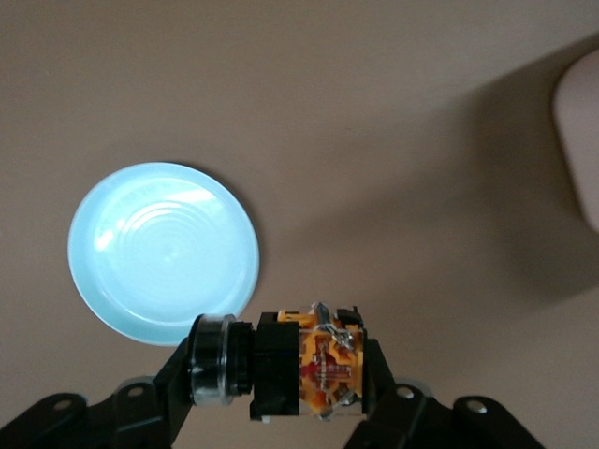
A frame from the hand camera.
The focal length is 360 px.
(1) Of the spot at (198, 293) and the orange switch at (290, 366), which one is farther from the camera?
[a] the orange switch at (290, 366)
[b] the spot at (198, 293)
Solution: b
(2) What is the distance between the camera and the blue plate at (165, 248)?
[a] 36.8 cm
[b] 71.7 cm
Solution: a
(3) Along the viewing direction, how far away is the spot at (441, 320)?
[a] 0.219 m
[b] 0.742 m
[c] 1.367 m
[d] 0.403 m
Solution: d
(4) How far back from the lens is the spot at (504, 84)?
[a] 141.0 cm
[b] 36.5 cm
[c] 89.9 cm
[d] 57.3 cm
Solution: b
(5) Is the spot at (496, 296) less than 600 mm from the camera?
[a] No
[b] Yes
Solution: b
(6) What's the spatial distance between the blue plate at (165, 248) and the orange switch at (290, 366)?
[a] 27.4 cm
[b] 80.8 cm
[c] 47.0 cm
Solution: a
